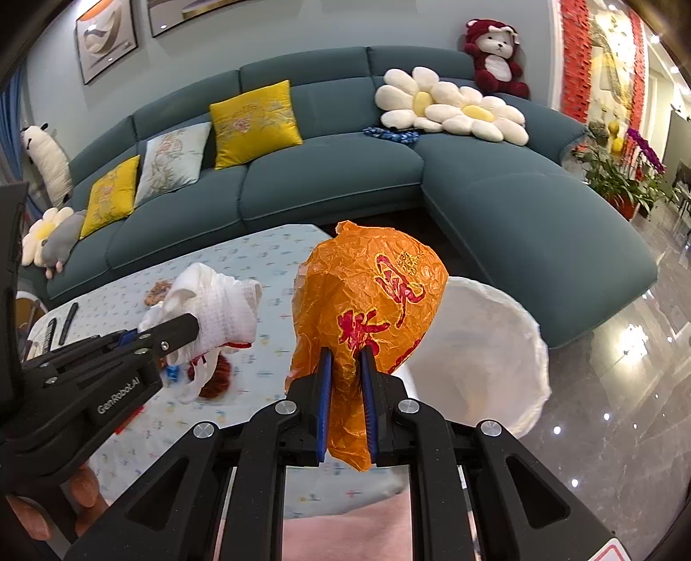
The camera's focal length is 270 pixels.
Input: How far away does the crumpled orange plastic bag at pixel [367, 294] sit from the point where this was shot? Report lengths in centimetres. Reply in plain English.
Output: Measured from the camera, the crumpled orange plastic bag at pixel [367, 294] is 12.4 cm away.
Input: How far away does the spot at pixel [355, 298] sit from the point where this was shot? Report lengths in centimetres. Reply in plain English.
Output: Measured from the camera, the spot at pixel [355, 298] is 12.1 cm away.
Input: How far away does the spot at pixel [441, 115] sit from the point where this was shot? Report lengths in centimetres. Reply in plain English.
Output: Measured from the camera, the spot at pixel [441, 115] is 105.0 cm away.
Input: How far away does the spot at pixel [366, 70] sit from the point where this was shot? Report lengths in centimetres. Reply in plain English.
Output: Measured from the camera, the spot at pixel [366, 70] is 111.1 cm away.
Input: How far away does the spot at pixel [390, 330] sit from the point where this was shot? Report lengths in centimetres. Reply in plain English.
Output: Measured from the camera, the spot at pixel [390, 330] is 12.7 cm away.
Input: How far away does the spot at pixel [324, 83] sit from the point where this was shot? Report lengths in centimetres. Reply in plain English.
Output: Measured from the camera, the spot at pixel [324, 83] is 110.9 cm away.
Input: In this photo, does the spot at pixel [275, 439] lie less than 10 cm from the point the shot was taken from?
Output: Yes.
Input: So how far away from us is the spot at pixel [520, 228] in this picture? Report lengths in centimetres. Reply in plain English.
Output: From the lens, the spot at pixel [520, 228] is about 54.9 cm away.
